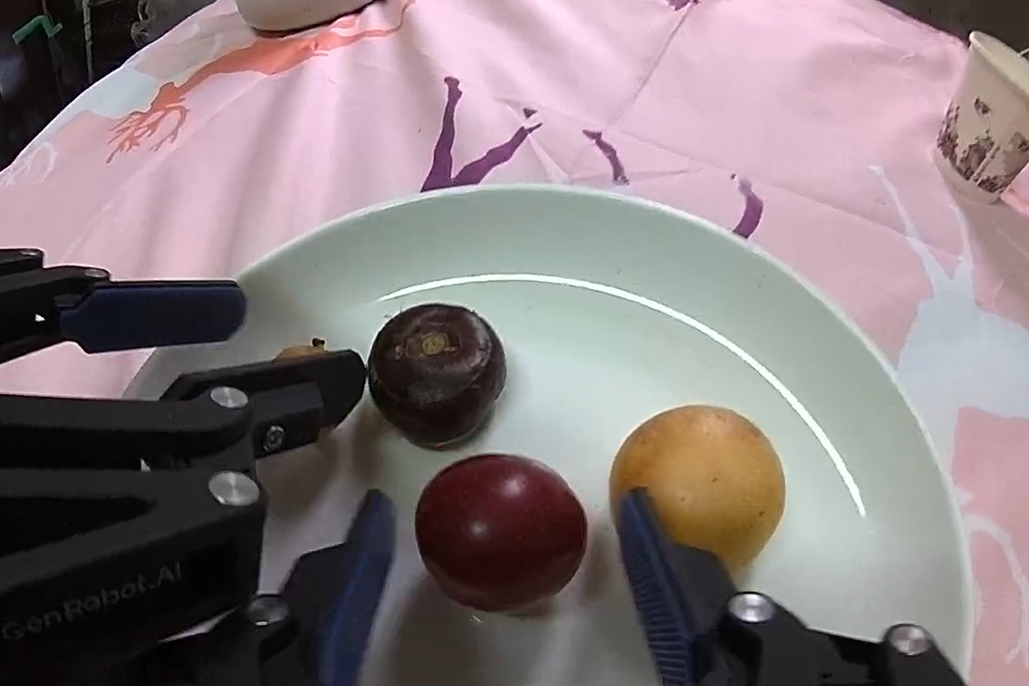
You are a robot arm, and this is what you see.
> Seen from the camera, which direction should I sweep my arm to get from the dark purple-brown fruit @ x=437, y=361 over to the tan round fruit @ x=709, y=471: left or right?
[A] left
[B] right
[B]
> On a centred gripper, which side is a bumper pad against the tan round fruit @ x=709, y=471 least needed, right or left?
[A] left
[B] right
[A]
